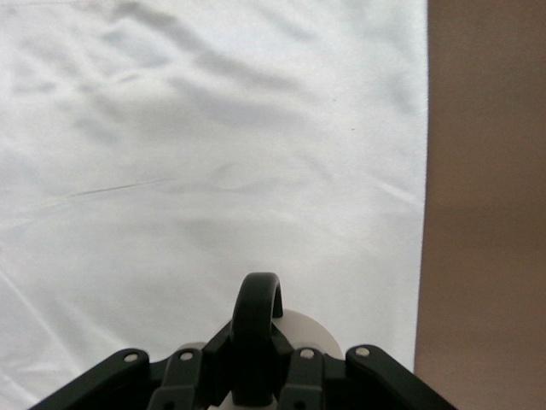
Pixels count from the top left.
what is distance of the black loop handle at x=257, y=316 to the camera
Approximately 12.6 centimeters.
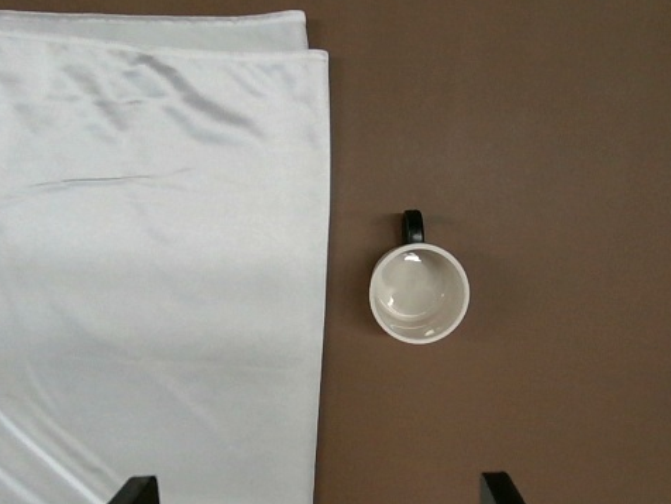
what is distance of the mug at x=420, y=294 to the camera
Approximately 59.2 centimeters.
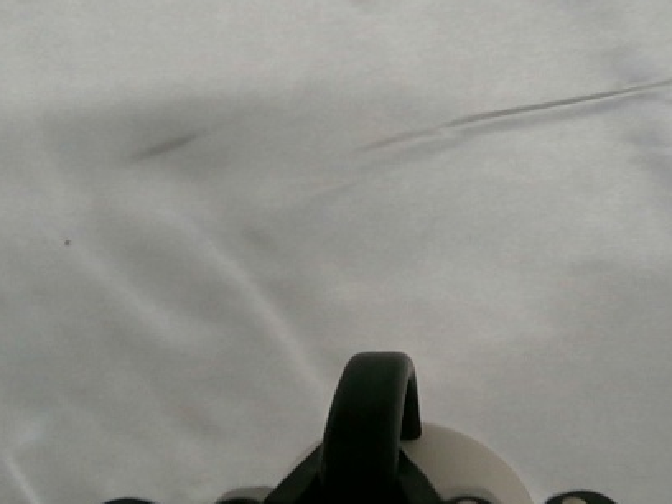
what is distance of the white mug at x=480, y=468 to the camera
Approximately 18.2 centimeters.
